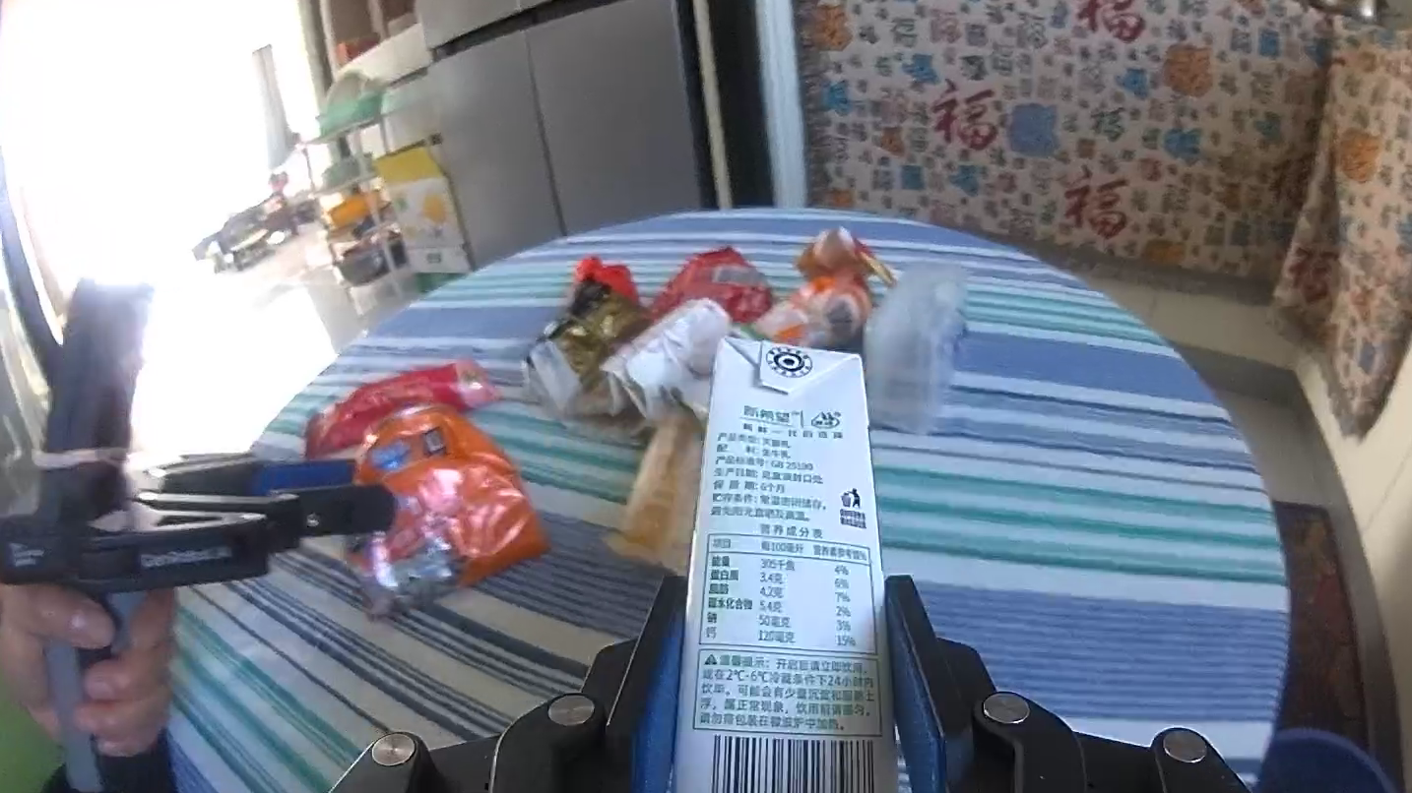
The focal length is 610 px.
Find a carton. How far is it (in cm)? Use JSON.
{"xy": [785, 753], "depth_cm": 9.0}
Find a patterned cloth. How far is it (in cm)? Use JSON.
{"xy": [1085, 104], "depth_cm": 75.1}
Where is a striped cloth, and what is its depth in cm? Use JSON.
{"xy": [1080, 522], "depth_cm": 21.6}
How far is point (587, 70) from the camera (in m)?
0.97
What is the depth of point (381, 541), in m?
0.19
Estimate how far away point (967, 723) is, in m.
0.07
